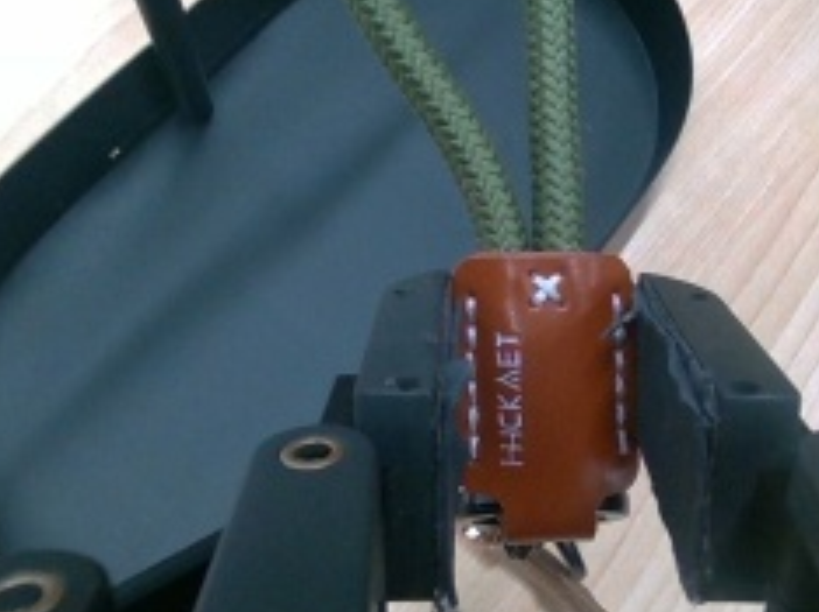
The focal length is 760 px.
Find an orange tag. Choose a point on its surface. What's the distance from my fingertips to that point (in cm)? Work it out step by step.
Where the fingertips would meet: at (565, 363), depth ≈ 11.2 cm
Orange tag: at (544, 340), depth ≈ 10.0 cm
Forward = object depth - fingertip depth = 10.0 - 11.2 = -1.2 cm
Right of the fingertips ≈ -0.4 cm
Down from the fingertips ≈ -0.3 cm
Total distance = √(forward² + right² + down²) = √((-1.2)² + (-0.4)² + (-0.3)²) = 1.3 cm
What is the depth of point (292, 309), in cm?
25.6
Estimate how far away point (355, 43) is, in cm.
28.3
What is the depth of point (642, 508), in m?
0.258
